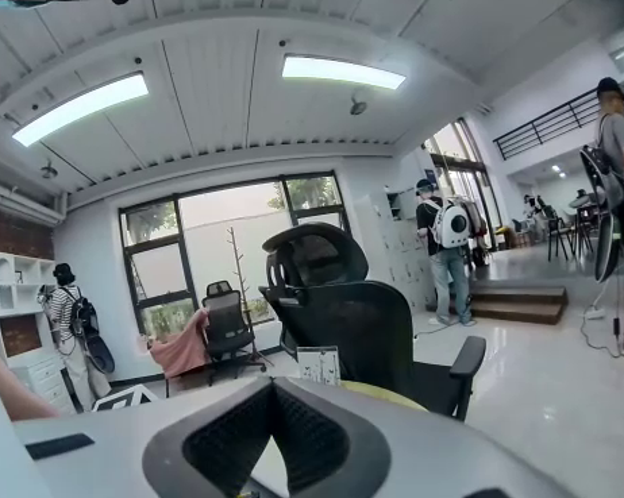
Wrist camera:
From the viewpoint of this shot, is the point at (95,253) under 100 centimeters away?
No
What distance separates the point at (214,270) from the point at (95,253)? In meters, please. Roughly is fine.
1.81 meters
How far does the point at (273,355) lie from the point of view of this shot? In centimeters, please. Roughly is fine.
245 centimeters
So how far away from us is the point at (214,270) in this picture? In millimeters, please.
2696 millimeters
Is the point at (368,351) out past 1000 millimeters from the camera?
No
